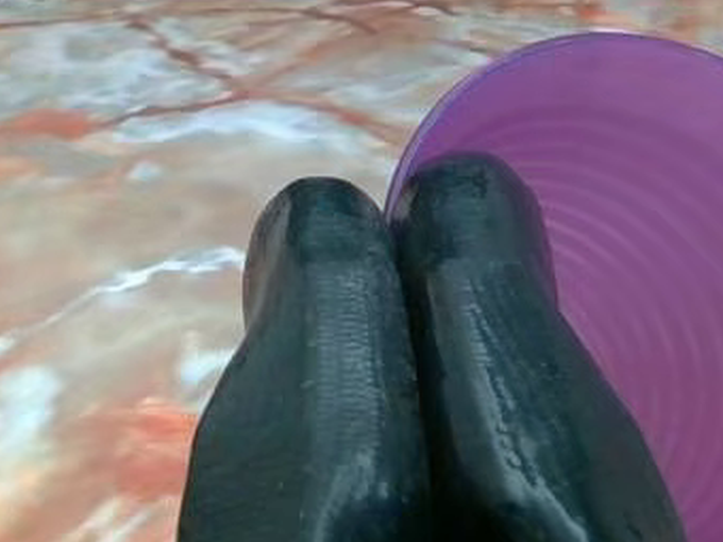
Is the cup near (719, 349) or is pixel (32, 271) the farther one from the camera? Reply in plain English.
=> Pixel (32, 271) lies farther out.
At what distance from the camera does pixel (162, 190) appear? Reply in plain English.
=> Roughly 41.3cm from the viewpoint.
distance from camera to pixel (702, 322)? Reply in plain English.
=> Approximately 14.6cm.
Of the two, pixel (647, 387) and pixel (118, 496), which one is farther back? Reply in plain English.
=> Pixel (118, 496) is further away.
For this image, determine the depth of pixel (94, 366). Reply in plain English.
=> Roughly 30.1cm from the viewpoint.
